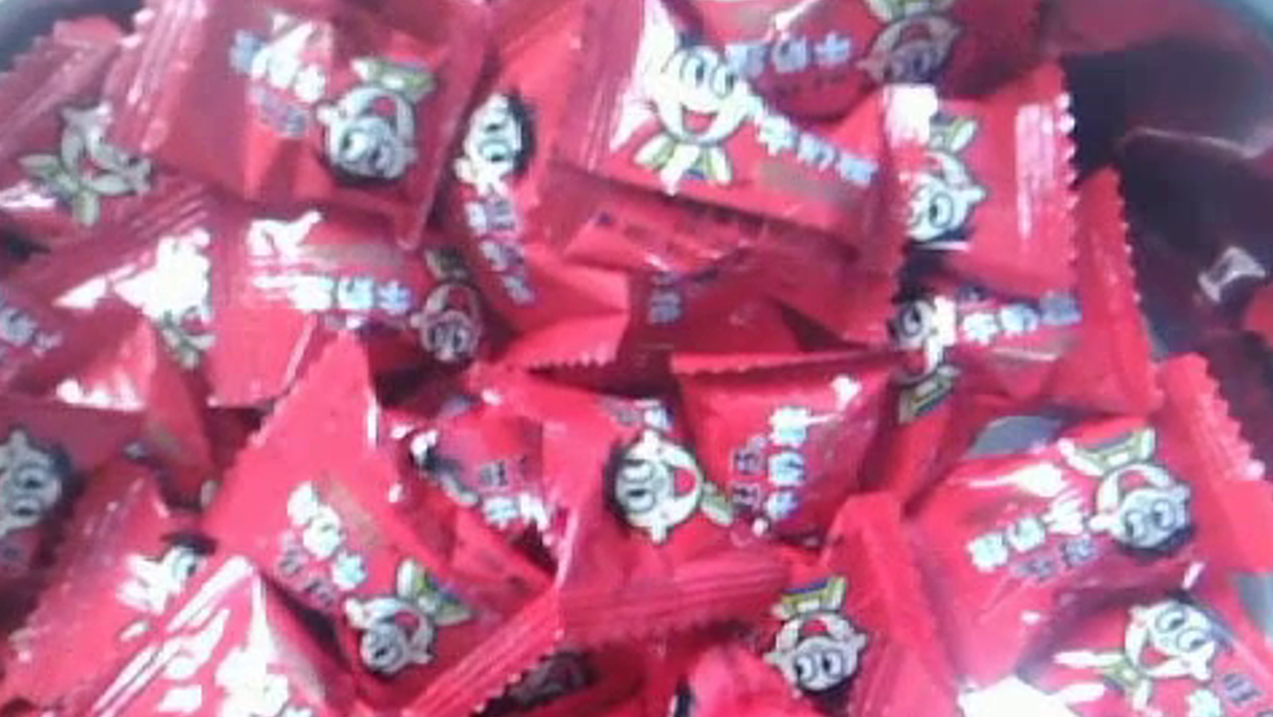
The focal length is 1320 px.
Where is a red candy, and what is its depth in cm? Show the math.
Pixel: (277, 84)
Opposite edges: (138, 27), (458, 118)
Span in the image = sqrt((458 - 138)^2 + (118 - 27)^2) = 333 px
Real span ≈ 3.7 cm
Distance = focal length * real span / span in the image = 1320 * 3.7 / 333 = 14.7 cm
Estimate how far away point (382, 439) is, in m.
0.149
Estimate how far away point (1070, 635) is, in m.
0.170
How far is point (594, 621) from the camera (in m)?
0.148
